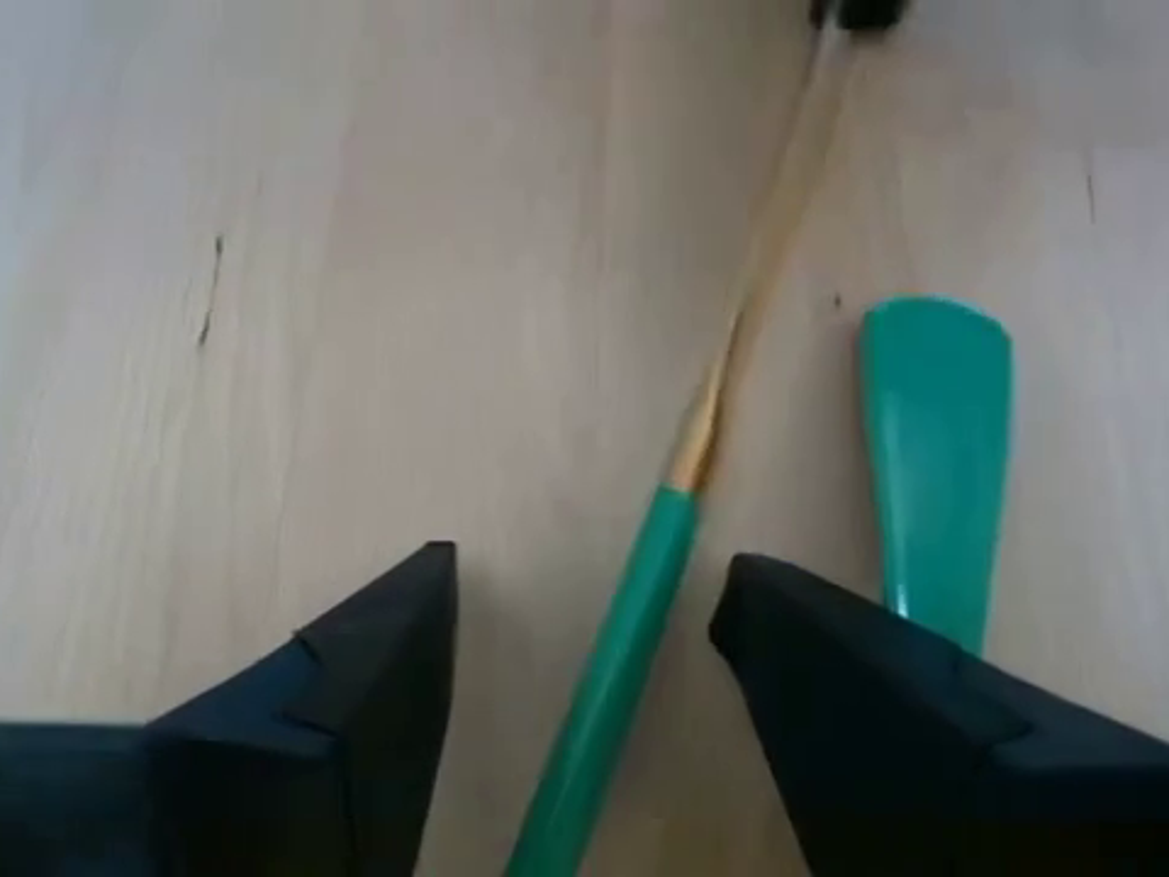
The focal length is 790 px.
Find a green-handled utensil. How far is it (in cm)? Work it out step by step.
Position in the image: (936, 344)
Opposite edges: (875, 475), (1004, 475)
Apparent size = 1004 − 875 = 129 px
True size ≈ 1.6 cm
Distance from the camera = focal length × true size / apparent size = 790 × 1.6 / 129 = 9.8 cm
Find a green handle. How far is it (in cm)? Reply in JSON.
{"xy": [568, 802], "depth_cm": 9.5}
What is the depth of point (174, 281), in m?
0.127
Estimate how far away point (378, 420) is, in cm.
11.6
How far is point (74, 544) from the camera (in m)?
0.116
